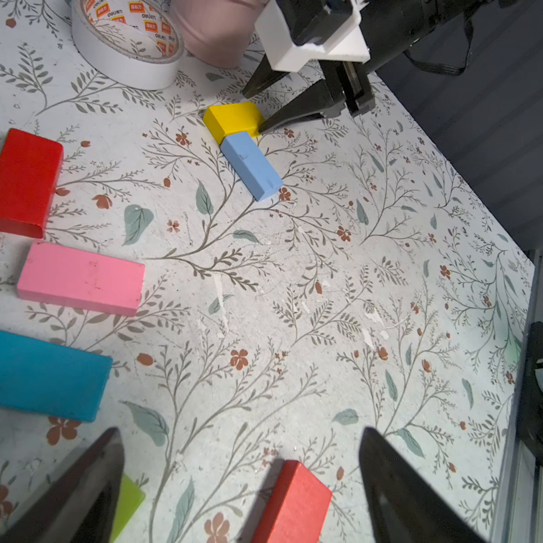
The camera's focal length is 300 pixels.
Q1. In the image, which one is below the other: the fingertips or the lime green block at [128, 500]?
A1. the lime green block at [128, 500]

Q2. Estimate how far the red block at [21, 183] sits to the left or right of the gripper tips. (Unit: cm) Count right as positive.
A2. -12.5

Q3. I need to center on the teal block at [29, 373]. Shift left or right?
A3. left

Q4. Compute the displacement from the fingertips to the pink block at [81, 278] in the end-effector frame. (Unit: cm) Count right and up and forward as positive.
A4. -8.8, 0.8, 8.7

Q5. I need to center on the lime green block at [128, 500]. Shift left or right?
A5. left

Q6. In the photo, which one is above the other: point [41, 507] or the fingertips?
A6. the fingertips

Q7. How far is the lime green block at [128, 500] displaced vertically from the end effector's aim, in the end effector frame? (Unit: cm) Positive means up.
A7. -6.2

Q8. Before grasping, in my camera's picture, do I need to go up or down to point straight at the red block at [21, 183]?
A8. up

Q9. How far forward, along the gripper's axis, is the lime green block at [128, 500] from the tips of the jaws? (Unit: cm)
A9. 1.7

